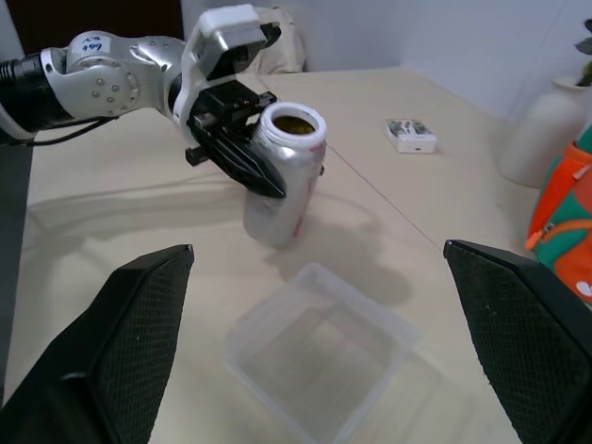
<question>Could you estimate how far point (289, 334) is from the camera, in cm? A rough figure will do.</question>
<answer>32 cm</answer>
<question>Need depth of point (223, 342) from the camera. In cm, please. A rough figure will do.</question>
<answer>30 cm</answer>
<question>What's the distance to point (247, 41) from the camera position, in cm? A rough figure will do.</question>
<answer>26 cm</answer>
<question>Estimate the camera's range to point (581, 186). In cm, please. A rough figure will do.</question>
<answer>36 cm</answer>
<question>Which of point (70, 271) and point (395, 415) is at the greater distance from the camera?</question>
<answer>Point (70, 271)</answer>
